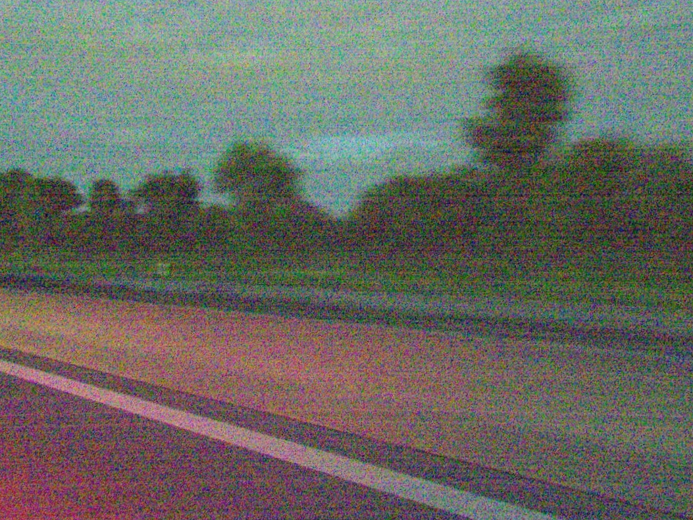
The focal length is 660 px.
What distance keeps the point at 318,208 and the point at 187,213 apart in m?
11.9

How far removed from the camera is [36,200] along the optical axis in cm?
6308

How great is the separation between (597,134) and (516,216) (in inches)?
192

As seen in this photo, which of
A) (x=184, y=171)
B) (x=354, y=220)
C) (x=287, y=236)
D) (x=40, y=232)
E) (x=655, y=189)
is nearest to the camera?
(x=655, y=189)

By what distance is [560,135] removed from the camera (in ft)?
103

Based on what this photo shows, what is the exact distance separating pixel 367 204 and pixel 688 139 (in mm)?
15654

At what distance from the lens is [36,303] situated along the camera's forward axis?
896cm

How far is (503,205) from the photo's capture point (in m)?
29.4

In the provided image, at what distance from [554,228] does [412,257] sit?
7.91 metres

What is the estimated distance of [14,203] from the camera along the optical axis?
210 ft

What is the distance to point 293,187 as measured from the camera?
4296 centimetres

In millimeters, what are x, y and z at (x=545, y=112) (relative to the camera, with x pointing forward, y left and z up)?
(28827, -8746, 6305)

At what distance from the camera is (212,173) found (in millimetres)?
43937

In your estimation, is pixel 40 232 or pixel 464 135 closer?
pixel 464 135

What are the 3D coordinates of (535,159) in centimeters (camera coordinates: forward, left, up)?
(2985, -856, 445)

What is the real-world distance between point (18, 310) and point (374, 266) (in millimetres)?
26136

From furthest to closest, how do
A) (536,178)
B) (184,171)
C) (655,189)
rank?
(184,171), (536,178), (655,189)

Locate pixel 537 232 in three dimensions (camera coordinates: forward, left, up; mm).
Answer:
(28894, -8332, 1180)

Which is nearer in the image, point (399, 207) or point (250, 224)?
point (399, 207)

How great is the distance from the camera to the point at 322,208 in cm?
4071

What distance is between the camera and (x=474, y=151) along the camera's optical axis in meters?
31.8

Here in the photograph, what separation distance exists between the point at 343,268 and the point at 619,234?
14030mm
